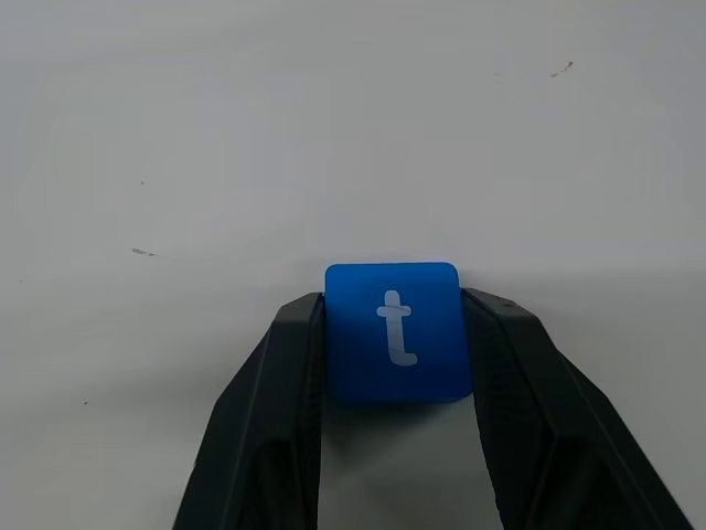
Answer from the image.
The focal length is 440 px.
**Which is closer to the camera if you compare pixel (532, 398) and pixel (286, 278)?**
Pixel (532, 398)

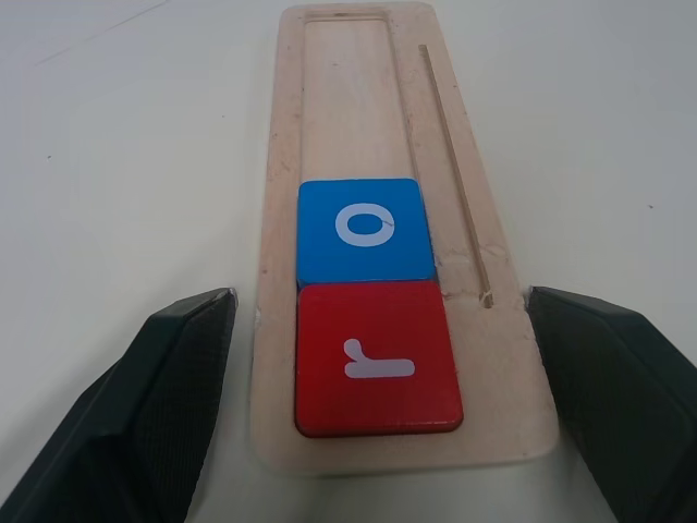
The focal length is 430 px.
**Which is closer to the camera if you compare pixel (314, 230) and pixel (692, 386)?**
Pixel (692, 386)

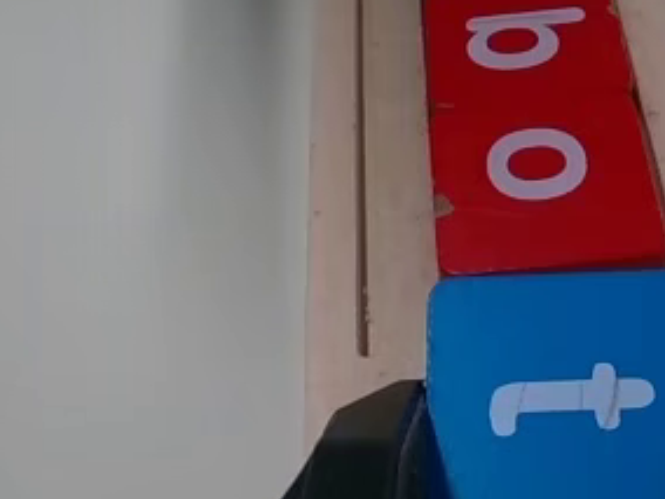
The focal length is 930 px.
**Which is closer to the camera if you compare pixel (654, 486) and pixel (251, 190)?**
Pixel (654, 486)

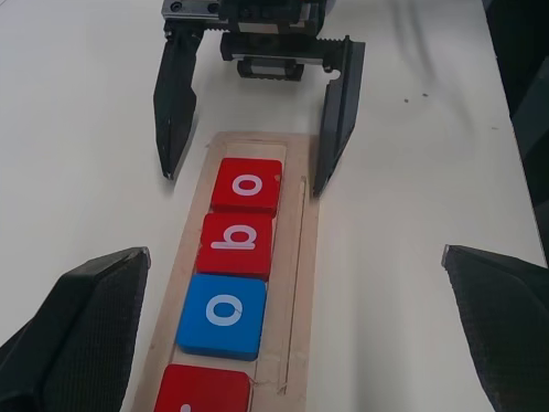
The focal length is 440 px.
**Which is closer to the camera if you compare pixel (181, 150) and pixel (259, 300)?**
Pixel (259, 300)

